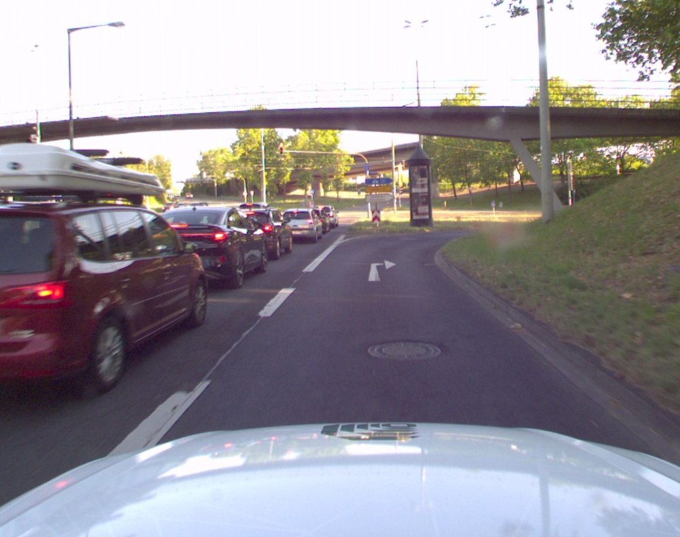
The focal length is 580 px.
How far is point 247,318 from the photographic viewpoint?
777 centimetres

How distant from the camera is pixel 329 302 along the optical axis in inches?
357

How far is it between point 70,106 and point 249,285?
2795cm

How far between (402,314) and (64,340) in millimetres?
4355

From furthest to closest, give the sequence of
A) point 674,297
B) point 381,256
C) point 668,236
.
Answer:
point 381,256 → point 668,236 → point 674,297

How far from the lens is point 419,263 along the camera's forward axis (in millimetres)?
15234

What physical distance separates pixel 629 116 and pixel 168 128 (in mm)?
25225

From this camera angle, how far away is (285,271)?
13.4m

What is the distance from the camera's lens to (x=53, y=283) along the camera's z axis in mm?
4572

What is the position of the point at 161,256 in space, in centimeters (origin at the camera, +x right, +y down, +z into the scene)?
(-193, -15, 642)

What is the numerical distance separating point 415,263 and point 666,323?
378 inches

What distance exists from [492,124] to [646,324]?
2344 cm

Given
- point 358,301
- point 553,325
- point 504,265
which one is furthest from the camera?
point 504,265

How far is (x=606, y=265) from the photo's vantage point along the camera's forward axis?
10045 mm

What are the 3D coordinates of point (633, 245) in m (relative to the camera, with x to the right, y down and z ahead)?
(5.70, -0.45, 11.13)

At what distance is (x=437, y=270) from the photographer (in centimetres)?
1325

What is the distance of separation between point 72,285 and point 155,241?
180cm

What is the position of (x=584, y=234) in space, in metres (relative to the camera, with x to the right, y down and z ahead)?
(5.82, -0.82, 13.67)

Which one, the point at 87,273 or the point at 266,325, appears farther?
the point at 266,325

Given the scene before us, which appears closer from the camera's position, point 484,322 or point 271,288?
point 484,322

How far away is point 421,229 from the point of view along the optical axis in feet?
112

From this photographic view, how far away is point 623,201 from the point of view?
15.2 metres

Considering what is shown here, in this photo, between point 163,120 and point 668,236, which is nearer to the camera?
point 668,236
